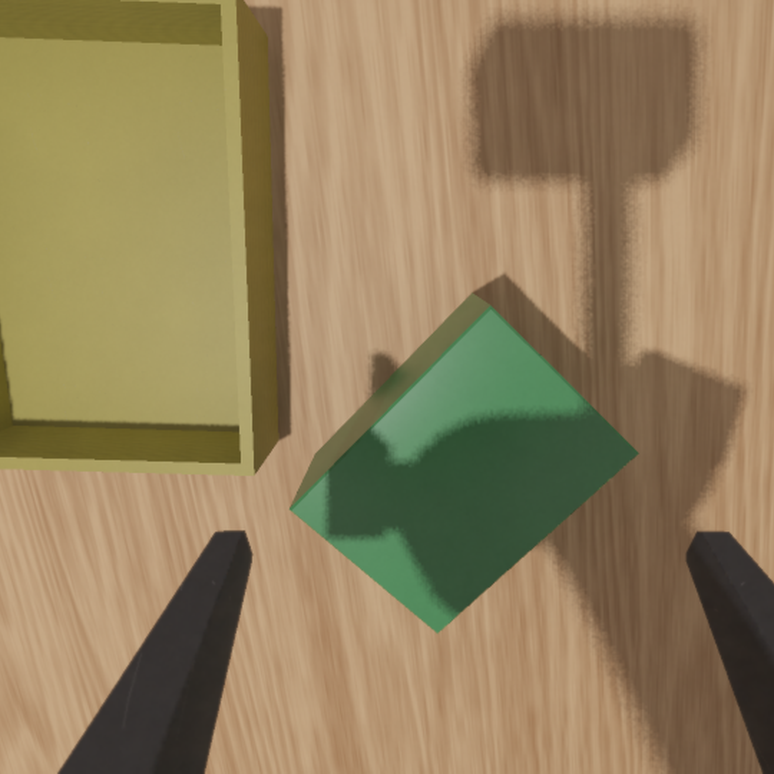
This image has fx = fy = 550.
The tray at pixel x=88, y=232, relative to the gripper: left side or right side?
left

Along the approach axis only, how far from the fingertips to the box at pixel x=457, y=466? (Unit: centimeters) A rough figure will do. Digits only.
6

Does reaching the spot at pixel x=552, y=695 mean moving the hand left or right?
right

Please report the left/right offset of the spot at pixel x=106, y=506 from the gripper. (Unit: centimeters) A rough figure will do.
15 left

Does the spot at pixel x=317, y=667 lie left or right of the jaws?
left

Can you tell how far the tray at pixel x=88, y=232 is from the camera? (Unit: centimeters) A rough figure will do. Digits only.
21

